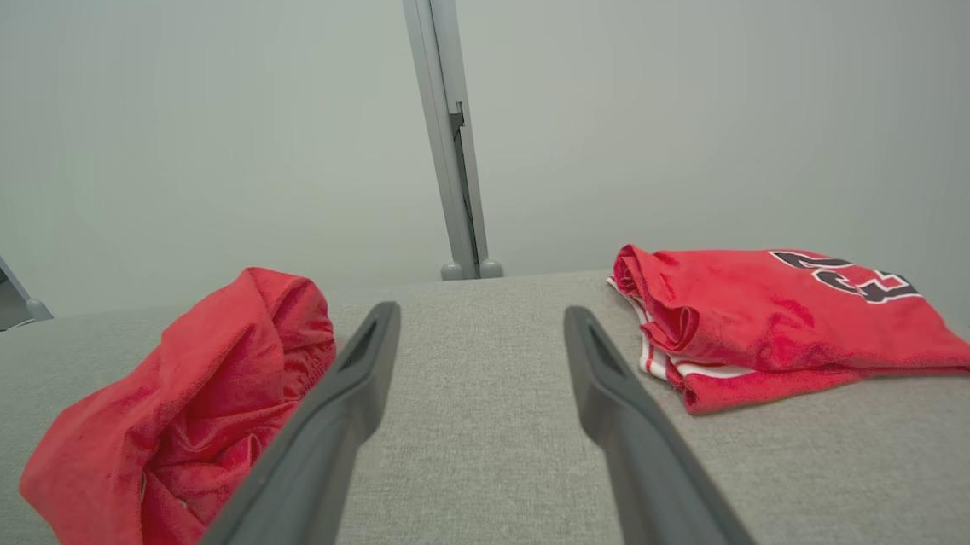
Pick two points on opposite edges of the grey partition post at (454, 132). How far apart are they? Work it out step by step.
Real size ≈ 6.4 cm
Endpoints: (429, 137), (471, 130)
Size in pixels = √((471 - 429)² + (137 - 130)²) = 43 px
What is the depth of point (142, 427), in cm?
17.6
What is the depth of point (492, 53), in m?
0.557
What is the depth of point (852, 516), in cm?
18.5
